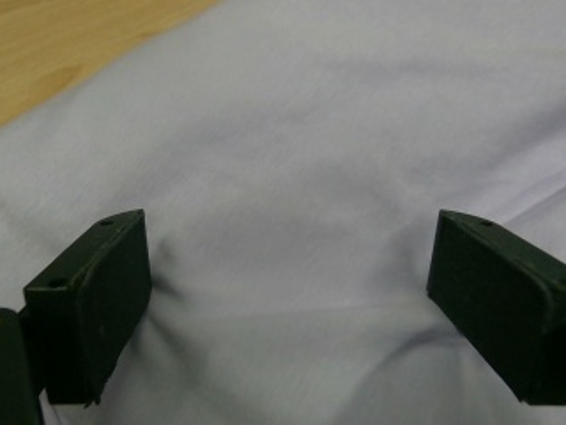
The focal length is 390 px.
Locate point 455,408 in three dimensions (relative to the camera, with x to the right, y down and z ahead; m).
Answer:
(0.037, 0.042, 0.086)

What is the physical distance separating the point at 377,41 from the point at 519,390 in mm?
131

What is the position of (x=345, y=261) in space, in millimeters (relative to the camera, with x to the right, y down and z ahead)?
(18, 14, 114)

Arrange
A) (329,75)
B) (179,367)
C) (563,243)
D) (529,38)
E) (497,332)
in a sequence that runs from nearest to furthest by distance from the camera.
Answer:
1. (497,332)
2. (179,367)
3. (563,243)
4. (329,75)
5. (529,38)

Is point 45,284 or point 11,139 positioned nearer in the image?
point 45,284

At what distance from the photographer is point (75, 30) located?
15.3 centimetres

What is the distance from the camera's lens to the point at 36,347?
60 millimetres

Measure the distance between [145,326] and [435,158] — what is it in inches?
4.09

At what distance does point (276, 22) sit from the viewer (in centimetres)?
16.3

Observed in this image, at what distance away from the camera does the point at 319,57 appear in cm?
15.0

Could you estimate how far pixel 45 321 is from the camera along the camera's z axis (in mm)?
60

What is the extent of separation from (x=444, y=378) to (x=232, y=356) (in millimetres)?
50

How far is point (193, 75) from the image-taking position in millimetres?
144

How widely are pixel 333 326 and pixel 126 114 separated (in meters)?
0.100

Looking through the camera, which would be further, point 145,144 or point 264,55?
point 264,55

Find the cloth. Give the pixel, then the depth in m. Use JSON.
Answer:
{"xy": [292, 133], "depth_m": 0.130}

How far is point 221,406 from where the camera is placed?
9.3 centimetres

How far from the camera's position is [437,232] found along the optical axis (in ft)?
0.307
